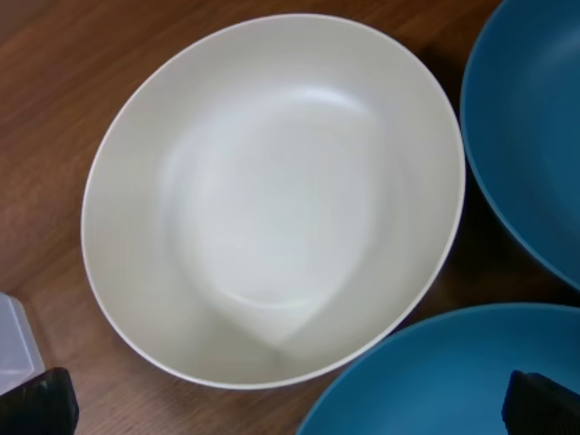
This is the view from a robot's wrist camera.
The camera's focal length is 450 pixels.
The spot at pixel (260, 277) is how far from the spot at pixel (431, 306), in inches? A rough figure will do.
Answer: About 4 inches.
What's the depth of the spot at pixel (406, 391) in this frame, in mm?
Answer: About 199 millimeters.
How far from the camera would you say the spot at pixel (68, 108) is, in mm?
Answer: About 357 millimeters.
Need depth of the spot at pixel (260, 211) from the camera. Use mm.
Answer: About 274 millimeters.
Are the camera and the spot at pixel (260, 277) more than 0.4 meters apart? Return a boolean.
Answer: False
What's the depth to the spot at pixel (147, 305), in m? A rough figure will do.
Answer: About 0.24 meters.
